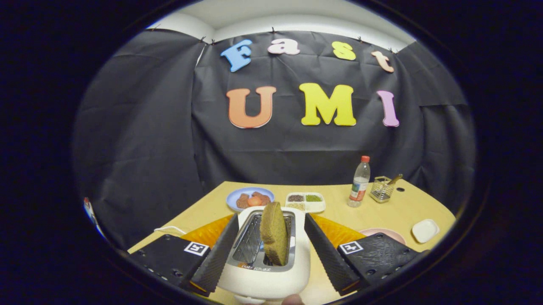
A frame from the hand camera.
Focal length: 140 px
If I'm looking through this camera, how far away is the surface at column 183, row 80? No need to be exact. Around 61 centimetres.
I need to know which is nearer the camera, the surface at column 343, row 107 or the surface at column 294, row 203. The surface at column 294, row 203.
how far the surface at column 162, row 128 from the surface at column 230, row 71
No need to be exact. Around 66 centimetres.
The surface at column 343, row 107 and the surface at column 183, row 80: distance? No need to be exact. Around 109 centimetres.
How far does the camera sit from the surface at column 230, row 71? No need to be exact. Around 79 centimetres.
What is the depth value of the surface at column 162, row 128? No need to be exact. Around 56 centimetres.
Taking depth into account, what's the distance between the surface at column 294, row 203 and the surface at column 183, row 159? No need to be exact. Around 71 centimetres.
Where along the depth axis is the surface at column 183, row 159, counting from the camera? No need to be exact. Around 72 centimetres.
